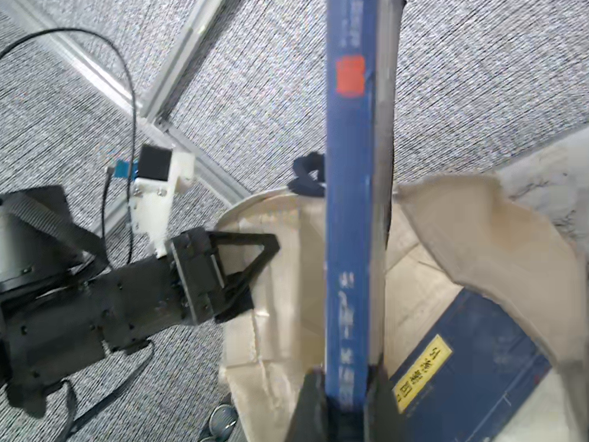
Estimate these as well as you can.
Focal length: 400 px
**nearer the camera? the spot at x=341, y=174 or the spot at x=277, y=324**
The spot at x=341, y=174.

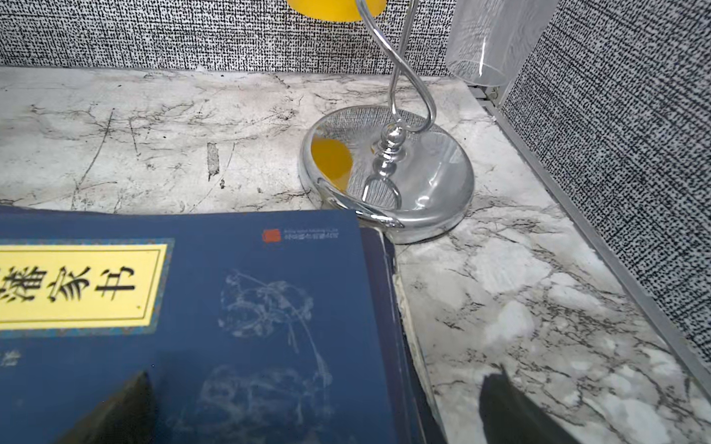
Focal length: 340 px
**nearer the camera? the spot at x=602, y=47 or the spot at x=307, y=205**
The spot at x=307, y=205.

